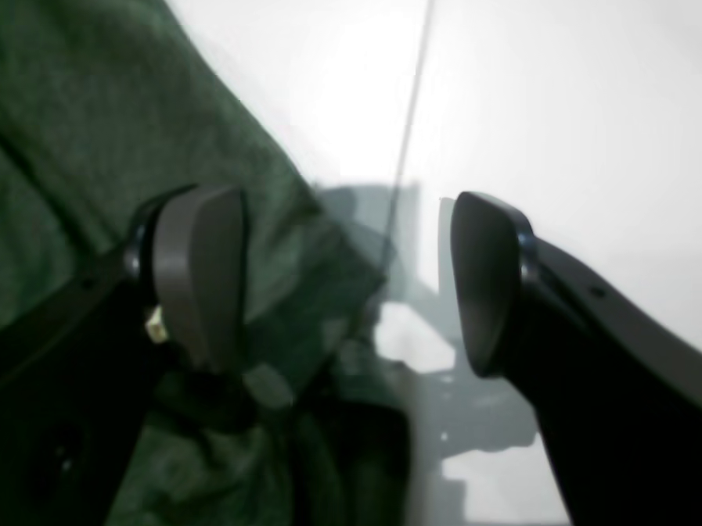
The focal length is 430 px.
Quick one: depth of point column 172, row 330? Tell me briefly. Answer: Estimated at 3.2 inches.
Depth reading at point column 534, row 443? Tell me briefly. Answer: 6.1 inches or so.
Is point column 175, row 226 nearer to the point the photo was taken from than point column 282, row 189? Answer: yep
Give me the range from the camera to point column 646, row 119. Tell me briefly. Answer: About 4.8 inches.
